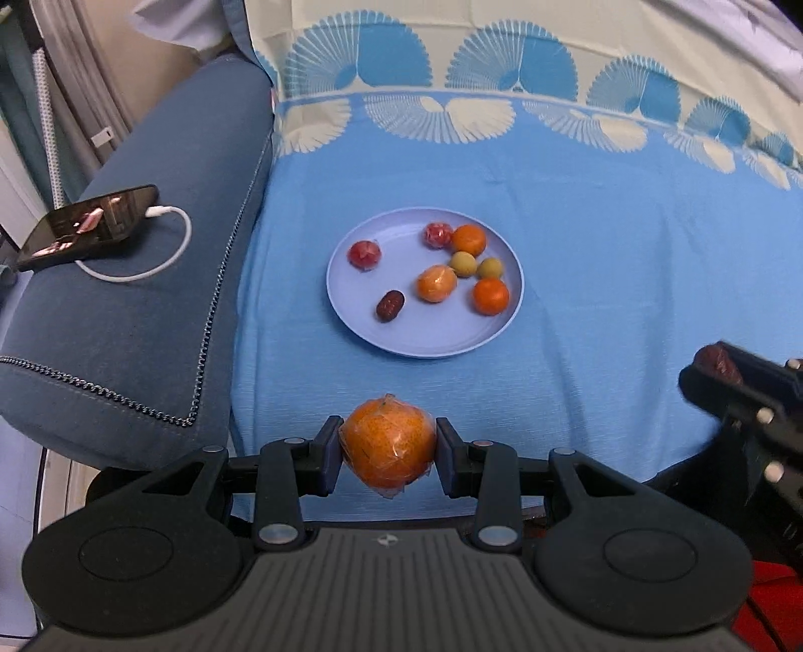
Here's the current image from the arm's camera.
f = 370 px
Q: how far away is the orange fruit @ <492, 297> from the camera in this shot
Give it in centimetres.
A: about 34.6 centimetres
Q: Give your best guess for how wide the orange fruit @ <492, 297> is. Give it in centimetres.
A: about 3.5 centimetres
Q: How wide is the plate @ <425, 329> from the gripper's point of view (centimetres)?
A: about 19.8 centimetres
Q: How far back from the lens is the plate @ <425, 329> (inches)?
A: about 14.0 inches
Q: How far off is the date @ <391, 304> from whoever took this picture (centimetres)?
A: about 35.5 centimetres
